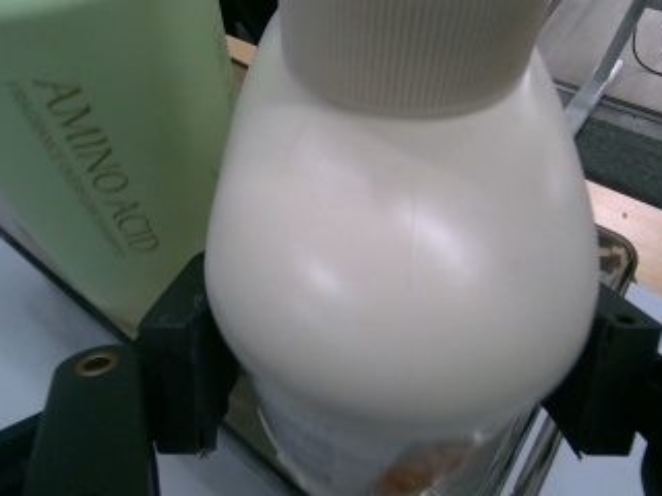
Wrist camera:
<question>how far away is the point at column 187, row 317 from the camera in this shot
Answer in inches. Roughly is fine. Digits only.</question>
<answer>3</answer>
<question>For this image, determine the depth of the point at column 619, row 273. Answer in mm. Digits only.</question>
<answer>179</answer>
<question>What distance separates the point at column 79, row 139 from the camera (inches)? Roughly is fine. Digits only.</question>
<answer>4</answer>
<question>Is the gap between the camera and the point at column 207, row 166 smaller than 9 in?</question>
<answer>yes</answer>
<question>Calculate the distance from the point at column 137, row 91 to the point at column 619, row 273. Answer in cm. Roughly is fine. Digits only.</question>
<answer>18</answer>
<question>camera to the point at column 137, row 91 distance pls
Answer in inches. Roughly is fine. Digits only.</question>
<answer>4</answer>
